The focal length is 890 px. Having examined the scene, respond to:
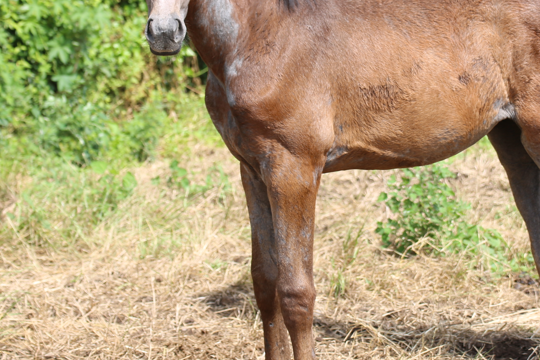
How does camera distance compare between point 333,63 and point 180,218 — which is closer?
point 333,63

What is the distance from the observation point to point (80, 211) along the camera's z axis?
19.0ft

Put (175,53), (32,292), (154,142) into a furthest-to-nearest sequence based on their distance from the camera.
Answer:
(154,142)
(32,292)
(175,53)

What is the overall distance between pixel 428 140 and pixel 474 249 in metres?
2.05

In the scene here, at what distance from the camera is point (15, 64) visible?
732cm

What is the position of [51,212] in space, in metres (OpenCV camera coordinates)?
(-1.37, 0.19, 5.79)

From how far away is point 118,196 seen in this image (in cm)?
598

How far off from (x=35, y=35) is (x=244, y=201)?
248 cm

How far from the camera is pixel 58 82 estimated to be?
743cm

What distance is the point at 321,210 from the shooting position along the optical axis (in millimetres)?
6066

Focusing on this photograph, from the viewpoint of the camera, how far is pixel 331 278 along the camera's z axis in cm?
502

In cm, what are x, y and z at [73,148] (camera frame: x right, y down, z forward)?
(-153, -25, 711)

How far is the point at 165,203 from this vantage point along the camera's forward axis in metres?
6.01

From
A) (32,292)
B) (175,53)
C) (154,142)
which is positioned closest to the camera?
(175,53)

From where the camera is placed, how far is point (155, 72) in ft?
27.0

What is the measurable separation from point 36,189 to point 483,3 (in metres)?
3.69

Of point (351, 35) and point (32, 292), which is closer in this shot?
point (351, 35)

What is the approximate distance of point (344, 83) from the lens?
3.26m

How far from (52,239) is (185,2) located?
115 inches

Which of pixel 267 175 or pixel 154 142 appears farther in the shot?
pixel 154 142

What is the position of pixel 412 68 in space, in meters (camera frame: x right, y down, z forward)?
(0.53, -0.42, 3.26)

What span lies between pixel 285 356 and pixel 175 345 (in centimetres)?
109

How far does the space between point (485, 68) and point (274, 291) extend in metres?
1.20
